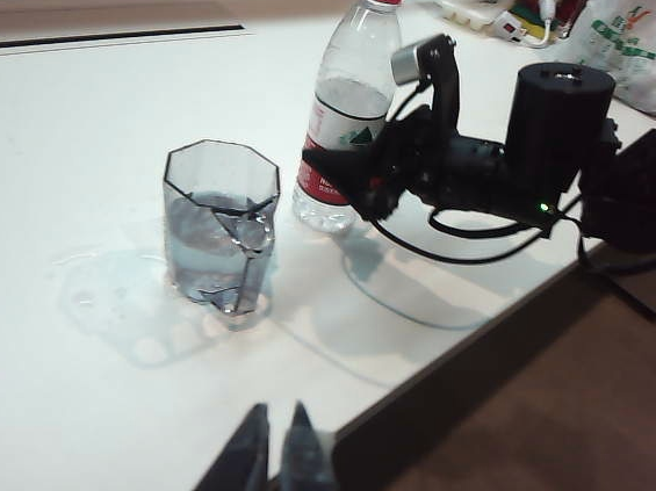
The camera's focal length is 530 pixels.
Exercise: find the lateral displacement from the fingertips to the bottle at (357, 85).
[A] 2.5 centimetres to the right
[B] 2.5 centimetres to the left

A

What advance is still needed to bring the fingertips level with the bottle at (357, 85)?
[A] 16.2 centimetres
[B] 31.8 centimetres
[C] 62.5 centimetres
[D] 8.2 centimetres

B

